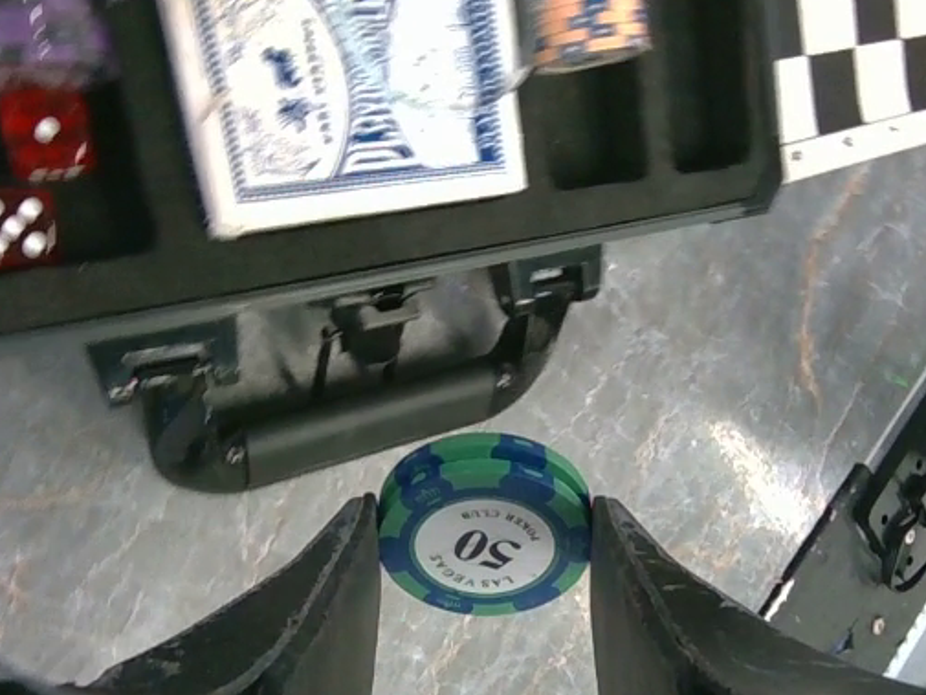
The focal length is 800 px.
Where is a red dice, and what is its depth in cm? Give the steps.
Pixel: (13, 228)
Edges: (7, 187), (16, 266)
Apparent size = √((16 − 7)² + (266 − 187)²) = 80 px
Actual size ≈ 1.8 cm
Depth = focal length × actual size ÷ apparent size = 800 × 1.8 ÷ 80 = 18.0 cm
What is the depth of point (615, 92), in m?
0.263
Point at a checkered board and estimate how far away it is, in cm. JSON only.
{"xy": [871, 28], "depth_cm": 39.0}
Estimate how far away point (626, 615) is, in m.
0.096
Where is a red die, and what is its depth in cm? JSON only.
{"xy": [46, 127], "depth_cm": 18.0}
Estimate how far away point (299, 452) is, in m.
0.248
